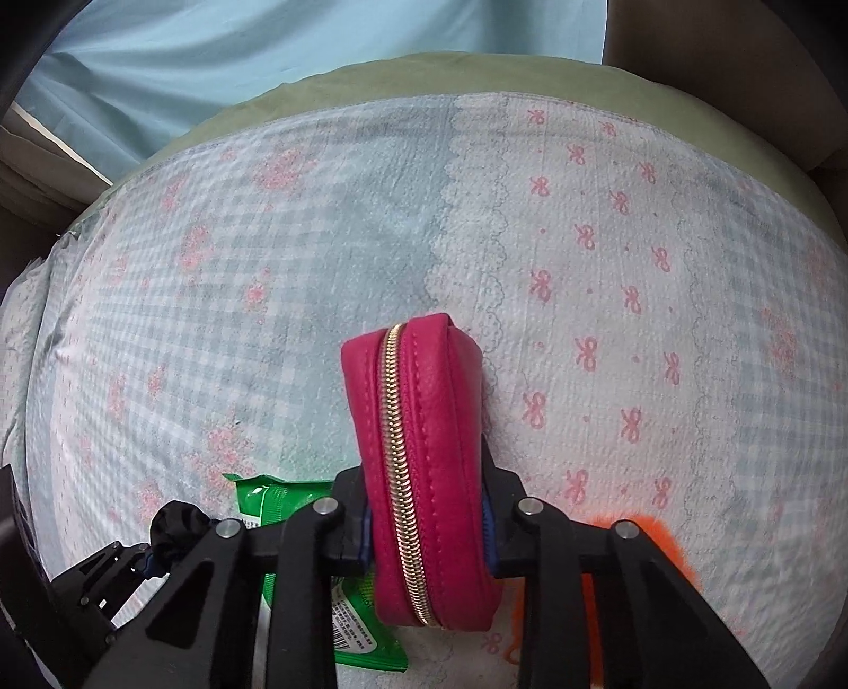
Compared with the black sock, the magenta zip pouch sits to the right in the photo.
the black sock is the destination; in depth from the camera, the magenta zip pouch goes farther
